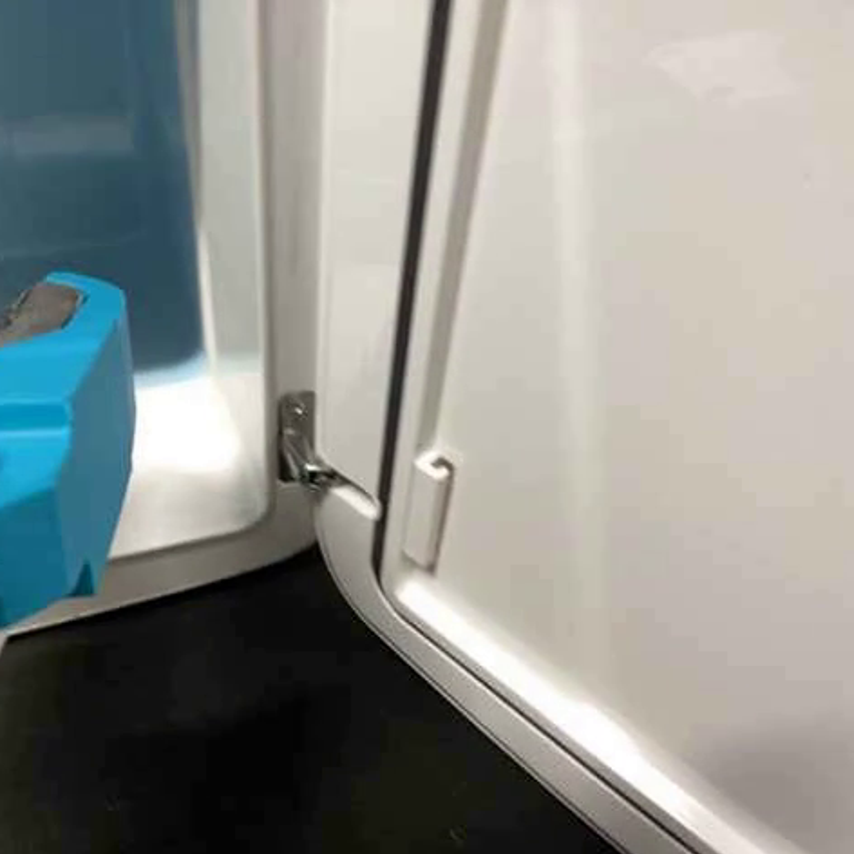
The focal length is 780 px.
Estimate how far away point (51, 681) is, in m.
0.23
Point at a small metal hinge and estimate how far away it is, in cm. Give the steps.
Pixel: (304, 469)
Edges: (284, 397), (315, 489)
Span in the image = √((315 − 284)² + (489 − 397)²) = 97 px
Real span ≈ 2.8 cm
Depth = focal length × real span ÷ span in the image = 780 × 2.8 ÷ 97 = 22.5 cm
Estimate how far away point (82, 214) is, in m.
0.37
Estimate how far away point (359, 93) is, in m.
0.16
